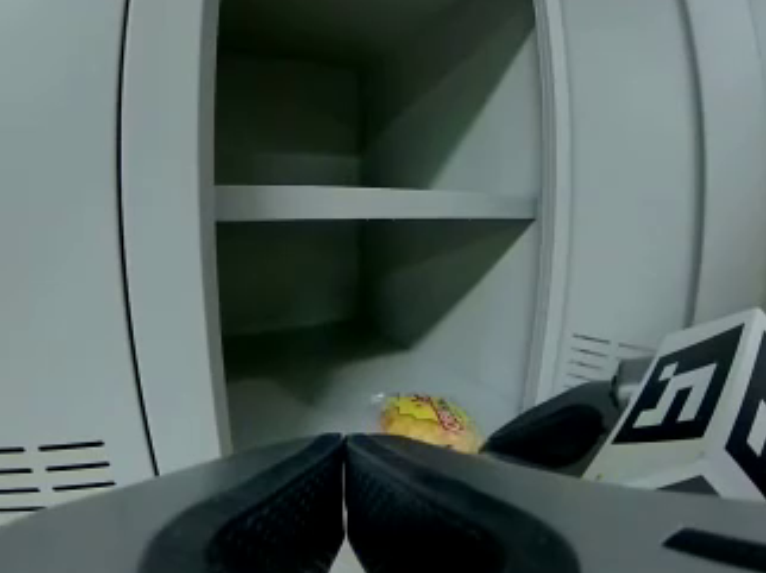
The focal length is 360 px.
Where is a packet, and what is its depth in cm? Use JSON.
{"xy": [424, 419], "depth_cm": 25.5}
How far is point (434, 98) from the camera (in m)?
0.417
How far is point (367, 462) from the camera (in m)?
0.090
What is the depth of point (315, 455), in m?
0.093
